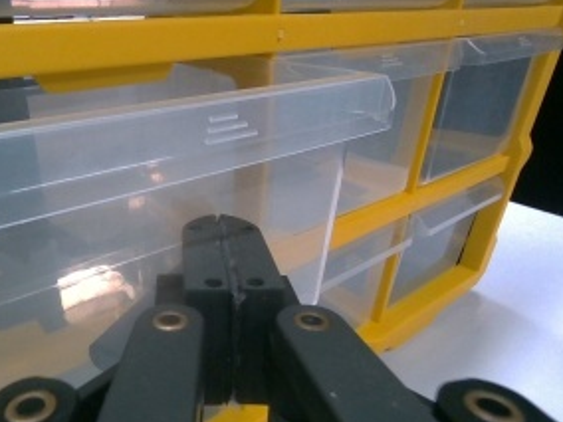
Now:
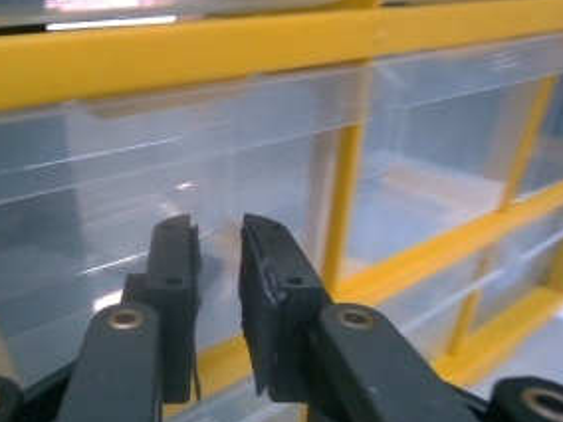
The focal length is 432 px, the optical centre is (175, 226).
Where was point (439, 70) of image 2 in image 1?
[335, 65]
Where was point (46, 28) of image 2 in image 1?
[12, 21]
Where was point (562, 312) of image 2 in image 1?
[474, 286]
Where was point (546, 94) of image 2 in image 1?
[437, 91]
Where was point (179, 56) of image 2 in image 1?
[111, 45]
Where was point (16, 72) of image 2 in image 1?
out of view
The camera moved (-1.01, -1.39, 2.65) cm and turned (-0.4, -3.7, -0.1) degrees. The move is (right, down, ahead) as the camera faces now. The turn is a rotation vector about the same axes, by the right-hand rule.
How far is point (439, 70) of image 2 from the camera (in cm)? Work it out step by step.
Match in image 1: (335, 65)
Lens distortion: small
With the camera's turn undone = (335, 65) rotated by (0.4, 3.7, 0.1) degrees = (368, 58)
Disparity in x = 368 - 439 = -71 px
Pixels from centre = 368 - 175 = 193 px
Depth = (focal length × move right - pixels from centre × move ahead) / disparity = (432 × (-1.01) - 193 × 2.65) / (-71) = (-436.32 - 511.45) / (-71) = -947.77 / (-71) = 13.3 cm
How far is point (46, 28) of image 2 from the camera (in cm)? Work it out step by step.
Match in image 1: (12, 21)
Lens distortion: small
With the camera's turn undone = (12, 21) rotated by (0.4, 3.7, 0.1) degrees = (43, 22)
Disparity in y = 22 - 28 = -6 px, too small to triangulate
Depth by eye ≈ 7.8 cm
